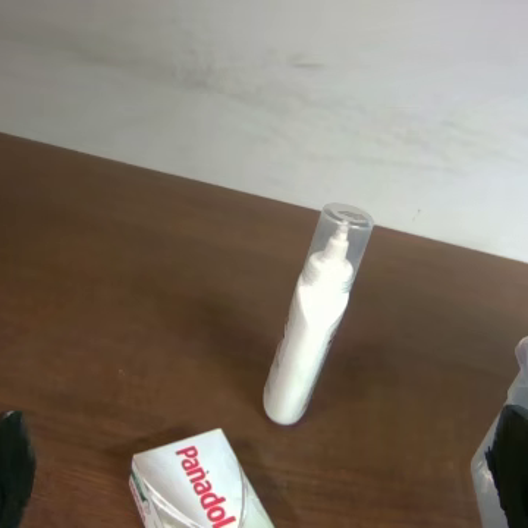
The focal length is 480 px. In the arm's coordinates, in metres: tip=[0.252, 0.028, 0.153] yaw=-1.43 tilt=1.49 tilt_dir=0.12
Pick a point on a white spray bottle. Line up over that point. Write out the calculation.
White spray bottle: at (313, 316)
Going straight down, the gripper lands: below the image
Offset right in the image ≈ 0.042 m
Offset up in the image ≈ 0.149 m
Image right, in the arm's axes = (cos(yaw), sin(yaw)) = (cos(-1.43), sin(-1.43)) = (0.140, -0.990)
Image up, in the arm's axes = (-sin(yaw), cos(yaw)) = (0.990, 0.140)
Move = offset right · image right + offset up · image up = 0.042 · (0.140, -0.990) + 0.149 · (0.990, 0.140) = (0.153, -0.021) m
New position = tip + move = (0.252, 0.028) + (0.153, -0.021) = (0.405, 0.007) m
Distance to move = √(0.153² + (-0.021)²) = 0.154 m
Already lined up (within 0.02 m)? 0.154 ≥ 0.02, so no
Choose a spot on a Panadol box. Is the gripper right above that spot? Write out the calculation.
Panadol box: at (200, 484)
Going straight down, the gripper lands: below the image
Offset right in the image ≈ -0.003 m
Offset up in the image ≈ 0.079 m
Image right, in the arm's axes = (cos(yaw), sin(yaw)) = (cos(-1.43), sin(-1.43)) = (0.140, -0.990)
Image up, in the arm's axes = (-sin(yaw), cos(yaw)) = (0.990, 0.140)
Move = offset right · image right + offset up · image up = -0.003 · (0.140, -0.990) + 0.079 · (0.990, 0.140) = (0.078, 0.014) m
New position = tip + move = (0.252, 0.028) + (0.078, 0.014) = (0.330, 0.042) m
Distance to move = √(0.078² + 0.014²) = 0.079 m
Lined up (within 0.02 m)? 0.079 ≥ 0.02, so no
